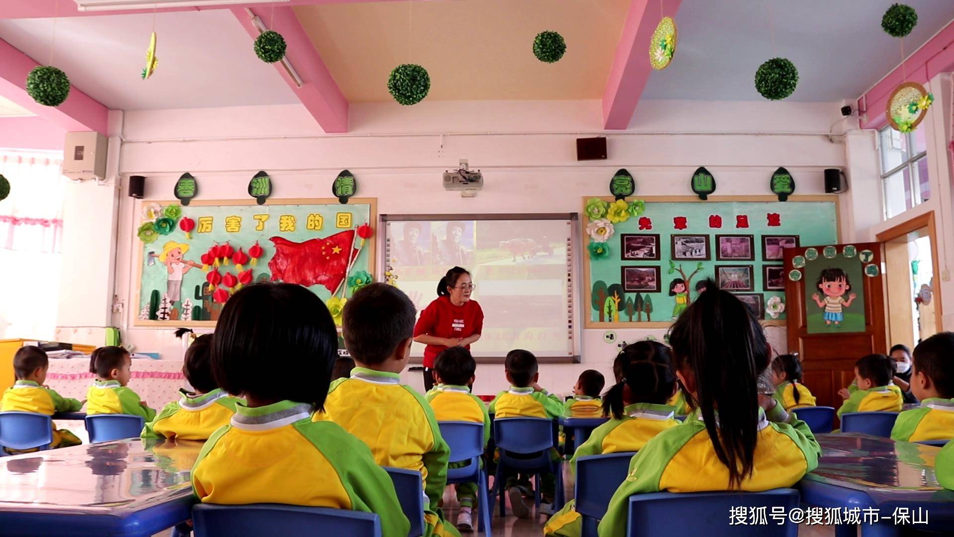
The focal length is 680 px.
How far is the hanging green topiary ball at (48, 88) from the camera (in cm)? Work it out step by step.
Edges: (25, 86), (71, 86)
Physical span ≈ 27.3 cm
Apparent span = 71 - 25 = 46 px
Distance = focal length · physical span / apparent span = 680 · 27.3 / 46 = 403.6 cm
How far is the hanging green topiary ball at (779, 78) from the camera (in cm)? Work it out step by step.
Edges: (754, 78), (798, 78)
Physical span ≈ 25.5 cm
Apparent span = 798 - 754 = 44 px
Distance = focal length · physical span / apparent span = 680 · 25.5 / 44 = 394.1 cm
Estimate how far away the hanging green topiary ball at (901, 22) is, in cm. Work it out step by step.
Edges: (881, 20), (917, 20)
Physical span ≈ 18.1 cm
Apparent span = 917 - 881 = 36 px
Distance = focal length · physical span / apparent span = 680 · 18.1 / 36 = 341.9 cm
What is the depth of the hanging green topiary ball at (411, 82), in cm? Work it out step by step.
Edges: (386, 84), (431, 84)
Physical span ≈ 26.0 cm
Apparent span = 431 - 386 = 45 px
Distance = focal length · physical span / apparent span = 680 · 26.0 / 45 = 392.9 cm
